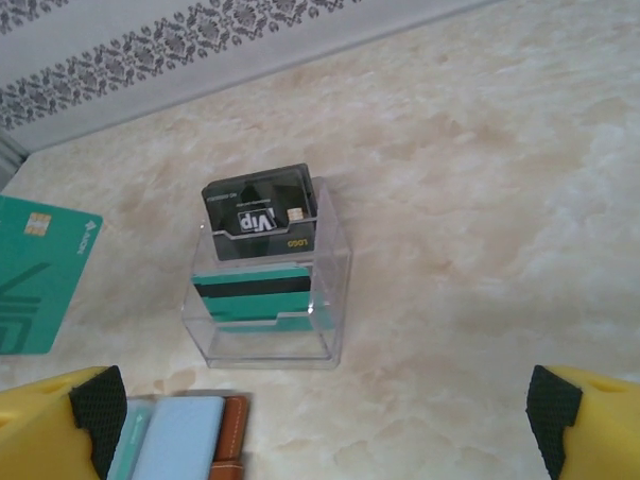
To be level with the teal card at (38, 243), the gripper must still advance 101 millimeters.
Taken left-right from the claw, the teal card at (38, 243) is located 133 millimeters left.
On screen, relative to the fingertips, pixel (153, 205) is higher.
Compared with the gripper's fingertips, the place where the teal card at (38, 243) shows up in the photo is higher.
